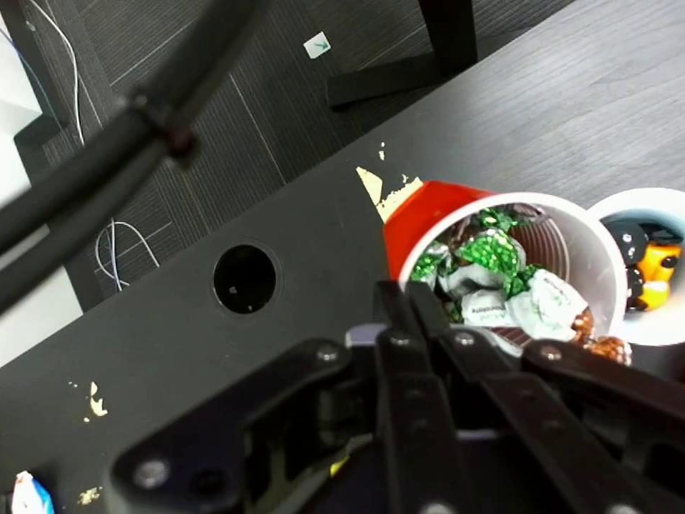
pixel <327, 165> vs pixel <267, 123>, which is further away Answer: Probably pixel <267, 123>.
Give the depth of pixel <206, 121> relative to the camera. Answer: It's 1387 millimetres away.
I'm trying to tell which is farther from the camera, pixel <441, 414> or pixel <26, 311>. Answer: Pixel <26, 311> is deeper.
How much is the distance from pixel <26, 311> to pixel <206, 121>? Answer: approx 668 millimetres
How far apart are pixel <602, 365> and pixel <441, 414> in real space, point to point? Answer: 47 millimetres
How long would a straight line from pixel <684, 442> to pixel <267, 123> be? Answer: I'd say 1325 millimetres.
